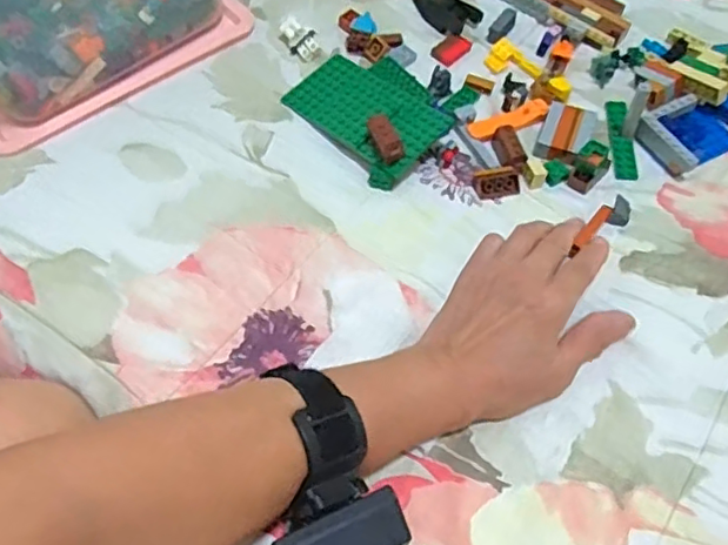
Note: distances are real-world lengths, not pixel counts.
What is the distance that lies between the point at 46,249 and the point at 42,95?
13.2cm

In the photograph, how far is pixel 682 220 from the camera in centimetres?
49.2

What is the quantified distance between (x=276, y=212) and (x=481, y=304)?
0.16 metres

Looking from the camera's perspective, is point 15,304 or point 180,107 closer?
point 15,304

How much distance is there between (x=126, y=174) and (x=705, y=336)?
0.41 metres

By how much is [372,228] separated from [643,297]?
18.7cm

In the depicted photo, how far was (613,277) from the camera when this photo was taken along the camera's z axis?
0.47 meters

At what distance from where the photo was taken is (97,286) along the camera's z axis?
0.45 m

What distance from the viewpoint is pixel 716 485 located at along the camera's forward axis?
1.291ft

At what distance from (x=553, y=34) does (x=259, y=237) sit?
0.31 meters

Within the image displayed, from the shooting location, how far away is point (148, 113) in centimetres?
54.3

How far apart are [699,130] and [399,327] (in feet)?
0.93

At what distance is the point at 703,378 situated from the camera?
0.43m

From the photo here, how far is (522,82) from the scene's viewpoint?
0.57m

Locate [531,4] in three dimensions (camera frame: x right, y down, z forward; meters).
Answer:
(0.144, -0.232, 0.605)

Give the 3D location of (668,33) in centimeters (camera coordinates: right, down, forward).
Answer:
(26.0, -20.4, 59.7)

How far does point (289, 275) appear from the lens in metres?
0.47

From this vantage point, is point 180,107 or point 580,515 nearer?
point 580,515

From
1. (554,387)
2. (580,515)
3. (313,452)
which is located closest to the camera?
(313,452)

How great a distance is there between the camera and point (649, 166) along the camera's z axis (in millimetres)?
525

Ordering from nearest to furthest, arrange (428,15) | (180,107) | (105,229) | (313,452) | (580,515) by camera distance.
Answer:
1. (313,452)
2. (580,515)
3. (105,229)
4. (180,107)
5. (428,15)

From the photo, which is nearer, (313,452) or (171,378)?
(313,452)

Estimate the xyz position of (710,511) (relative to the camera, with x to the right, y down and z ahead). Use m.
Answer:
(0.191, 0.132, 0.385)
